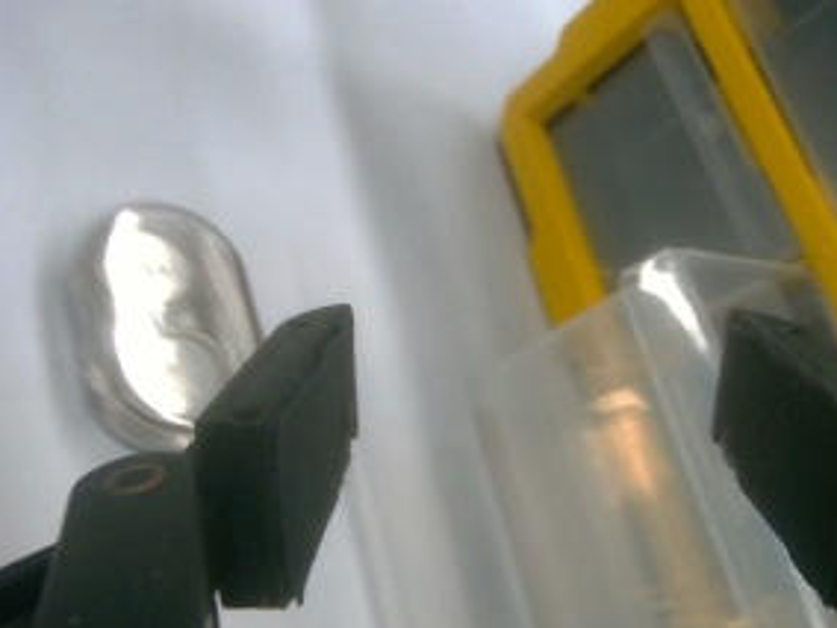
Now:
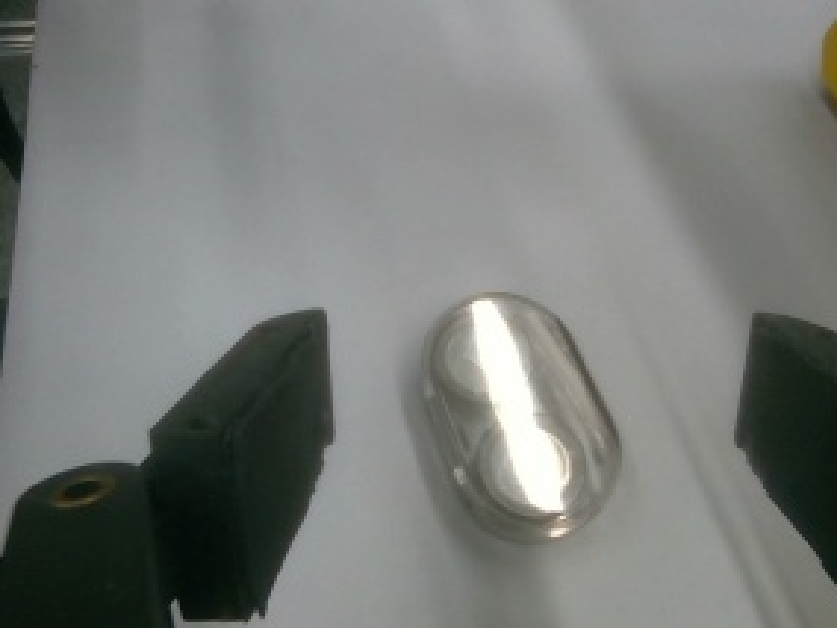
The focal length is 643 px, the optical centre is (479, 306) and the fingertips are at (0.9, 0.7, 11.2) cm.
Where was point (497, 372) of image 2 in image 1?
[160, 283]
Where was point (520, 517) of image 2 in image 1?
[154, 422]
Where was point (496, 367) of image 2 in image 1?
[160, 278]
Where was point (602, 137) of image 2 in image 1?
[311, 104]
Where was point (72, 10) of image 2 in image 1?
out of view
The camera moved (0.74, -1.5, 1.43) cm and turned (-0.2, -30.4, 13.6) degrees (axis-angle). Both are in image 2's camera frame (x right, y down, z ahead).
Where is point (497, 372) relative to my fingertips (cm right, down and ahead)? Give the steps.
In image 1: (160, 283)
Lens distortion: small
Without the rotation = (160, 283) rotated by (0.2, 30.4, -13.6) degrees = (524, 313)
Shift in y = 313 - 372 = -59 px
Pixels from centre = 313 - 306 = 7 px
Depth = (focal length · move down - pixels from centre · move ahead) / shift = (643 · (-1.5) - 7 · 1.43) / (-59) = (-964.5 - 10.01) / (-59) = -974.51 / (-59) = 16.5 cm
Right of the camera = (x - centre x) · depth / focal length = (497 - 479) · 16.5 / 643 = 0.5 cm
Down from the camera = (y - centre y) · depth / focal length = (372 - 306) · 16.5 / 643 = 1.7 cm
Offset = (right, down, depth) - fingertips = (0.5, 1.7, 16.5) - (0.9, 0.7, 11.2) = (-0.4, 1.0, 5.3) cm
Between the fingers? no
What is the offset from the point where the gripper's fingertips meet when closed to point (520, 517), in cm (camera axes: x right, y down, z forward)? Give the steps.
In image 1: (154, 422)
Lens distortion: small
Without the rotation = (154, 422) rotated by (0.2, 30.4, -13.6) degrees = (548, 436)
Shift in y = 436 - 517 = -81 px
Pixels from centre = 436 - 306 = 130 px
Depth = (focal length · move down - pixels from centre · move ahead) / shift = (643 · (-1.5) - 130 · 1.43) / (-81) = (-964.5 - 185.9) / (-81) = -1150.4 / (-81) = 14.2 cm
Right of the camera = (x - centre x) · depth / focal length = (520 - 479) · 14.2 / 643 = 0.9 cm
Down from the camera = (y - centre y) · depth / focal length = (517 - 306) · 14.2 / 643 = 4.7 cm
Offset = (right, down, depth) - fingertips = (0.9, 4.7, 14.2) - (0.9, 0.7, 11.2) = (0.0, 4.0, 3.0) cm
Between the fingers? no
